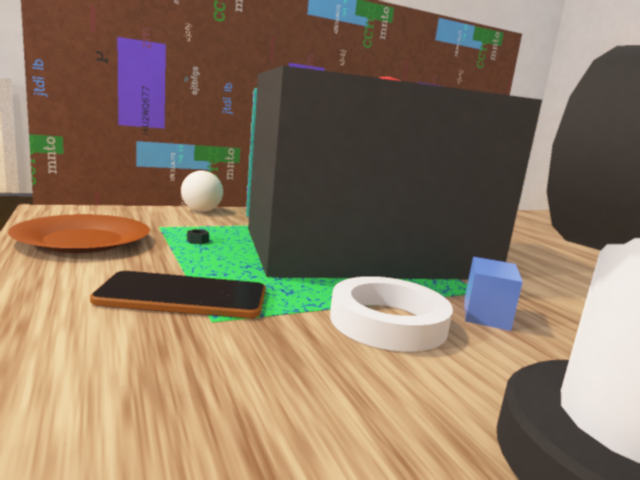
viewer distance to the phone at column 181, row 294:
42.5 cm.
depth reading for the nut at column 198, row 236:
59.6 cm.
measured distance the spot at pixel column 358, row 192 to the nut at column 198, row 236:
22.1 cm.
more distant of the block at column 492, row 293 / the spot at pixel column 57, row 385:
The block at column 492, row 293.
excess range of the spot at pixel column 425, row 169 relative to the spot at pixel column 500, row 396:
18.6 cm.
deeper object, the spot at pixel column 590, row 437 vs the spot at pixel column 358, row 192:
The spot at pixel column 358, row 192.
